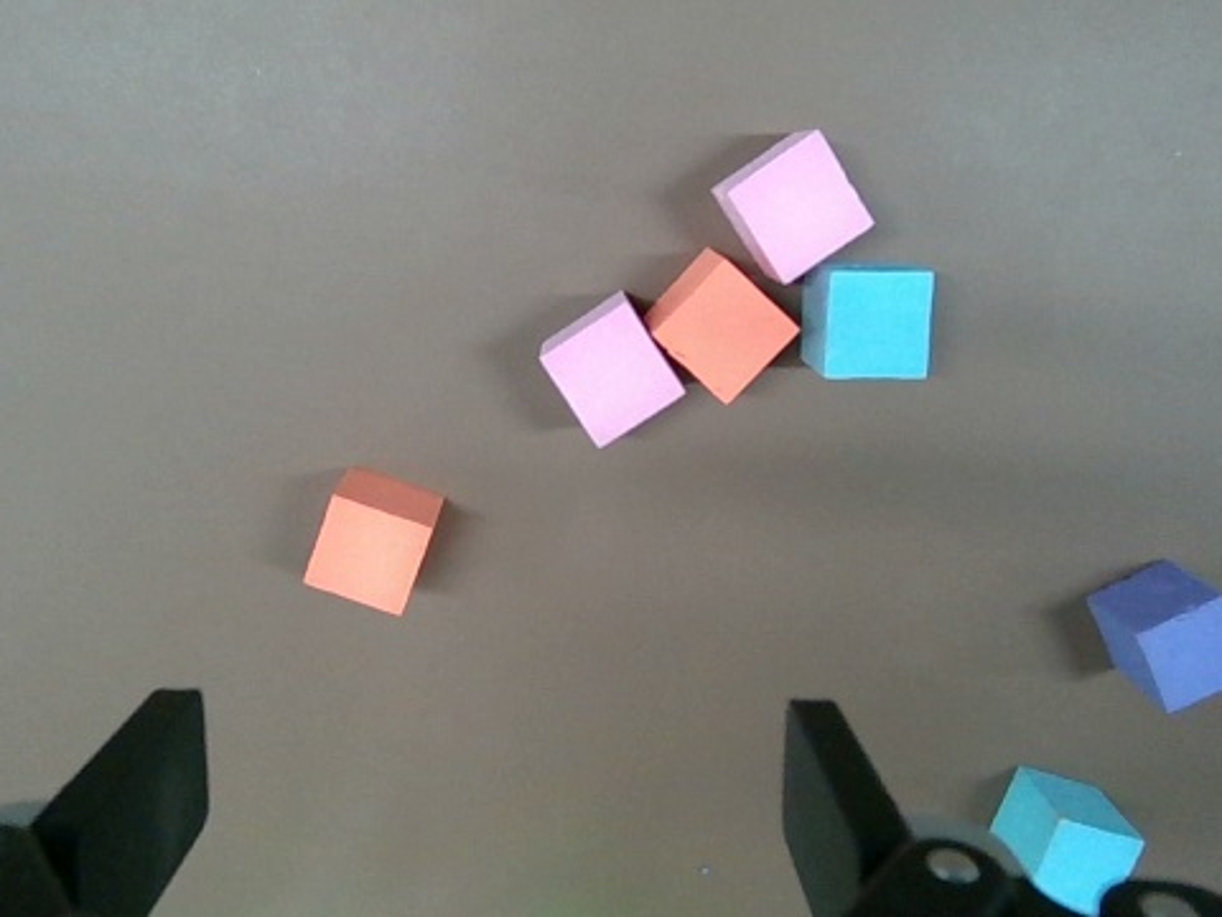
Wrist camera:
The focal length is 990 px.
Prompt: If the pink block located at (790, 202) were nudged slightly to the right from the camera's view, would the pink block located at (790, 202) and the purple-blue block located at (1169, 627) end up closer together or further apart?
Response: closer together

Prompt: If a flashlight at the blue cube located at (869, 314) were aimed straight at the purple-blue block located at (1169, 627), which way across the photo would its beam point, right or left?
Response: right

